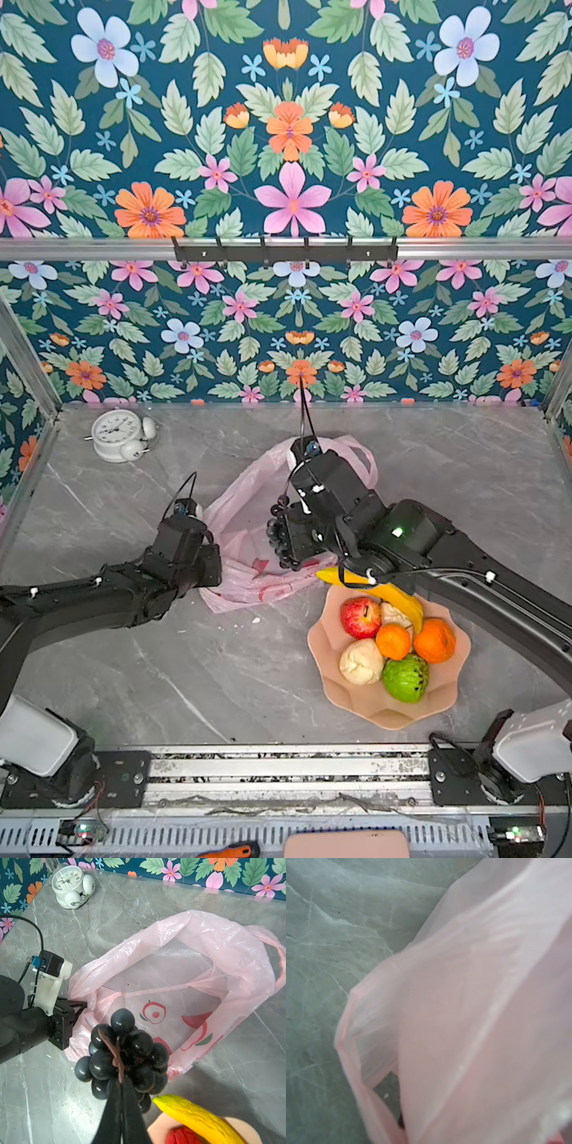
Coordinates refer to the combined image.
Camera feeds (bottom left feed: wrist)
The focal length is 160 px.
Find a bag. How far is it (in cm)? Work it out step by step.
Position in the image: (228, 957)
Endpoints: (122, 941), (214, 1045)
Size in pixels = √((214 − 122)² + (1045 − 941)²) = 139 px
Real size ≈ 21.8 cm
Distance from the camera = focal length × real size / size in pixels = 160 × 21.8 / 139 = 25.1 cm
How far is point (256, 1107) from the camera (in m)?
0.267
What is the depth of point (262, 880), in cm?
38.1
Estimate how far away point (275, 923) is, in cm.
36.5
